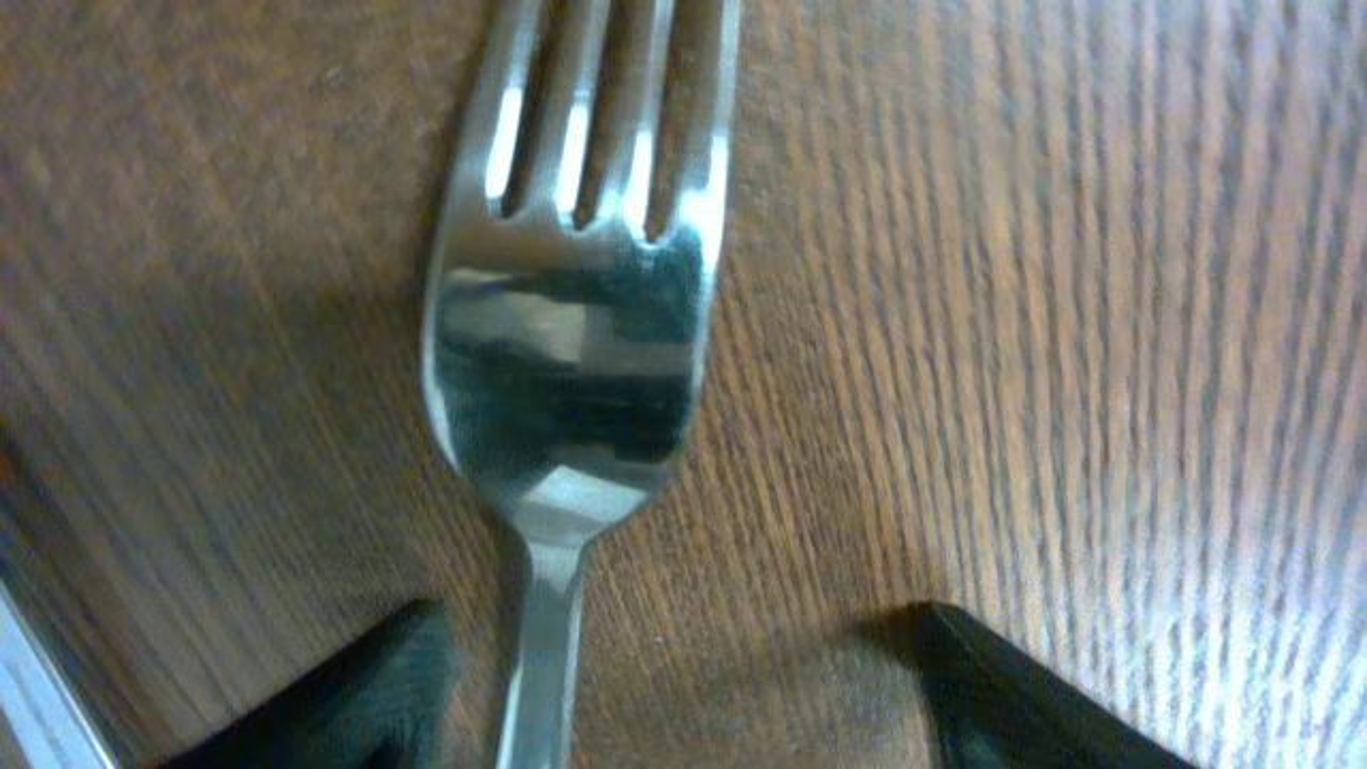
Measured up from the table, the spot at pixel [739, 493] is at 0.0 cm.
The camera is 7.9 cm above the table.
